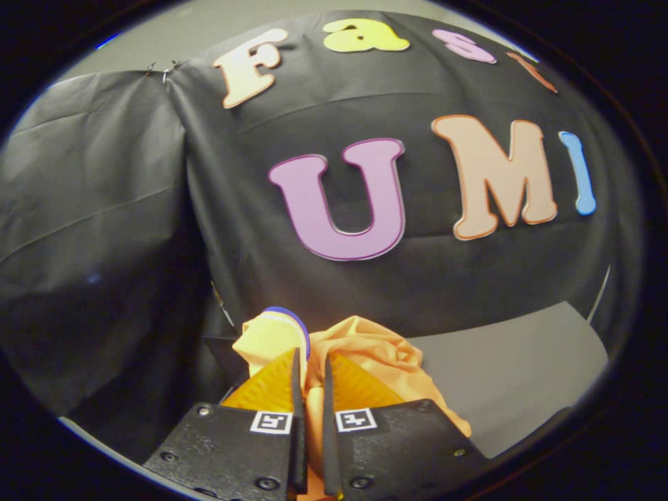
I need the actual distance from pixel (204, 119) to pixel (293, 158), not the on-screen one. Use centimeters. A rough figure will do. approximately 30 cm
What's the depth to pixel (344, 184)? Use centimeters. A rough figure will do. approximately 48 cm
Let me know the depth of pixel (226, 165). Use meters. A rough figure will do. approximately 0.50 m
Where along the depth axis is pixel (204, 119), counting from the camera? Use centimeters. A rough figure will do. approximately 44 cm
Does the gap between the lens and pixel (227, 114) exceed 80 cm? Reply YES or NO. NO
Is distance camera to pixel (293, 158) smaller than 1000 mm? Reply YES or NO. YES
